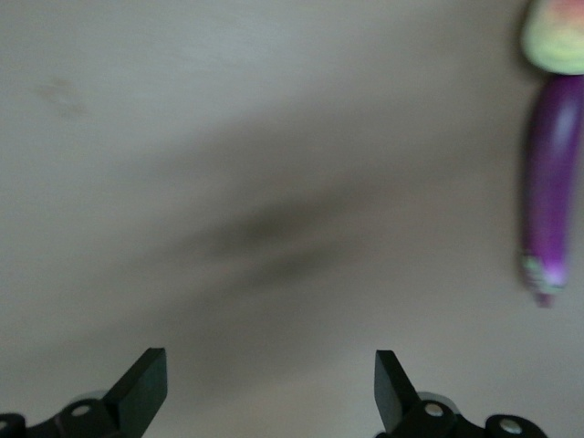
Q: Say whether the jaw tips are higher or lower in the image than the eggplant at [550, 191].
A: Lower.
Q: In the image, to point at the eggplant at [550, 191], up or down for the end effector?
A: Up.
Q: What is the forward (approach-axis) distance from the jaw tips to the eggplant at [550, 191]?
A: 16.4 cm.
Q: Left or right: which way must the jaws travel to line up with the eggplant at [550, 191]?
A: Right.
